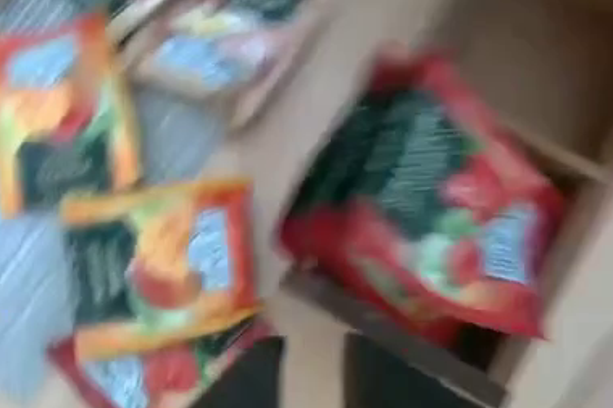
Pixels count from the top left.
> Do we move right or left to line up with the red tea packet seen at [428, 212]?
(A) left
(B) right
(B) right
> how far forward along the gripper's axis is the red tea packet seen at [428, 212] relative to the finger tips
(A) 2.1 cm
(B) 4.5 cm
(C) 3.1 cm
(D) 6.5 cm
(B) 4.5 cm
